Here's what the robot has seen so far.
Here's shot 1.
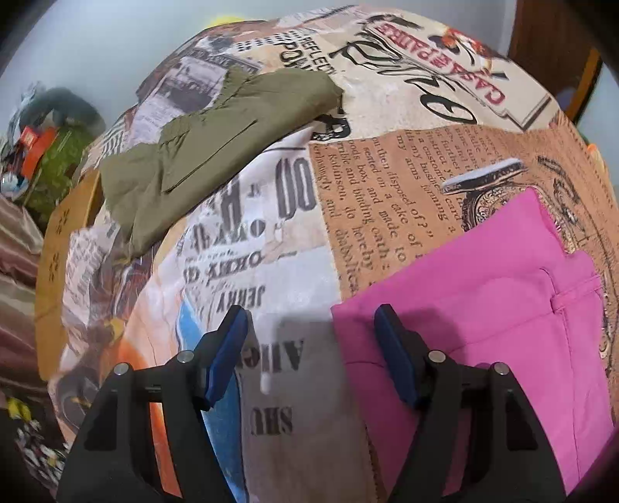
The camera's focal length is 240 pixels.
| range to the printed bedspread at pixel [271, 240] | 16.1 centimeters |
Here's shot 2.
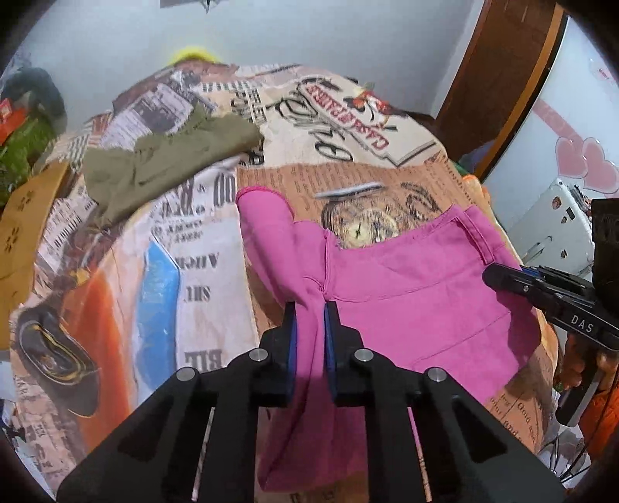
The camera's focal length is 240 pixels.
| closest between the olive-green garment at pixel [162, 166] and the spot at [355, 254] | the spot at [355, 254] |
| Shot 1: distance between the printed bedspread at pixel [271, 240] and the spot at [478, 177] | 18.3 centimeters |
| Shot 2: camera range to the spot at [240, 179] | 30.6 centimeters |
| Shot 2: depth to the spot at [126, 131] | 36.1 centimeters |
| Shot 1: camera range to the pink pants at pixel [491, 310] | 9.5 centimeters |
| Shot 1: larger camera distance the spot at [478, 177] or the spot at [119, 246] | the spot at [119, 246] |
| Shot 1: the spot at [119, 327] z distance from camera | 18.7 centimeters |
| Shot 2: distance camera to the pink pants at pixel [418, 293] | 15.0 centimeters |
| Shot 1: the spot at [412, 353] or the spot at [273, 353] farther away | the spot at [273, 353] |
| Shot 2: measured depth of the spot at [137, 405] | 11.7 centimeters |
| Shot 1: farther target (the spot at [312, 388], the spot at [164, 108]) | the spot at [164, 108] |
